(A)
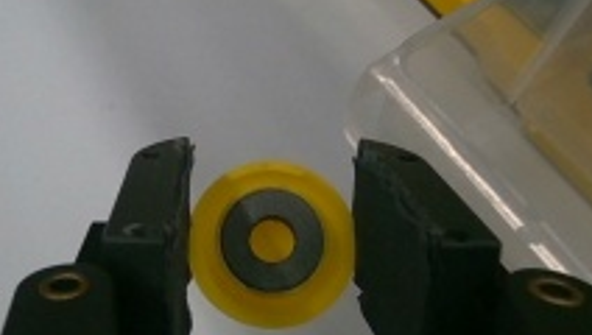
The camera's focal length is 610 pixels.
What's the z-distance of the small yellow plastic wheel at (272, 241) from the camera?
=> ~8.8 cm
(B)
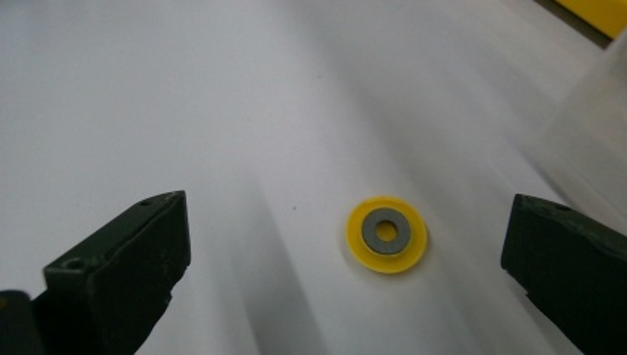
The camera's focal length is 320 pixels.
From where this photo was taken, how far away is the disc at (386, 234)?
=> ~12.0 cm
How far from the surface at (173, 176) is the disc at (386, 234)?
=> ~9.6 cm
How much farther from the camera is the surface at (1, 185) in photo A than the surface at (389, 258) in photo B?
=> 9.4 cm
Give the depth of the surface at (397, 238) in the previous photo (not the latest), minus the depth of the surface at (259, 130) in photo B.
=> -7.0 cm
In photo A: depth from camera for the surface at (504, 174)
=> ~22.5 cm
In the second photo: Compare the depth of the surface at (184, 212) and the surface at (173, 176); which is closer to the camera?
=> the surface at (184, 212)
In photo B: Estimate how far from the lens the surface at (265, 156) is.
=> ~14.5 cm
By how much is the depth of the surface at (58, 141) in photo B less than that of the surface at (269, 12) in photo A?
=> 8.8 cm
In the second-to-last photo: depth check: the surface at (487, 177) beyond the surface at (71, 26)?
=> no
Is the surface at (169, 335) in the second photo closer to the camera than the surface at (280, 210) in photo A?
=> no
